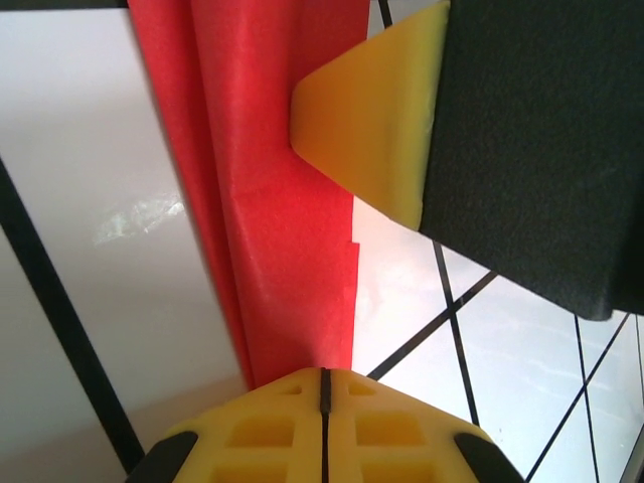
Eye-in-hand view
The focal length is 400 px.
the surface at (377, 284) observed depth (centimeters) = 11.2
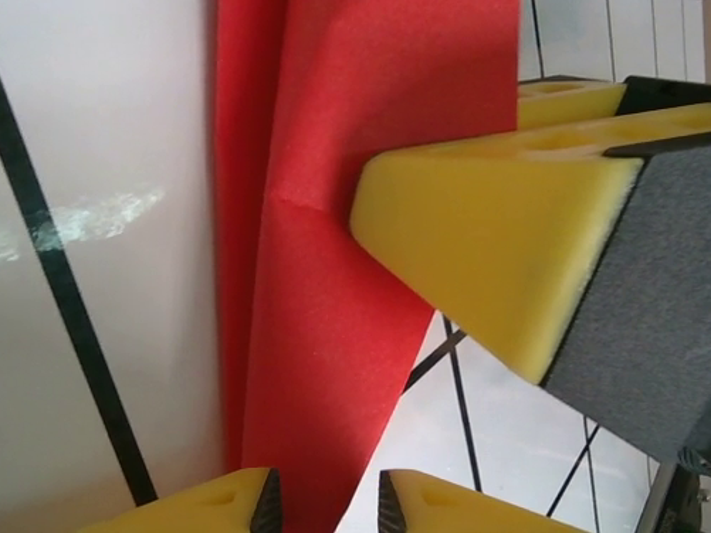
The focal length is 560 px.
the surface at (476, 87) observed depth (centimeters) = 9.3
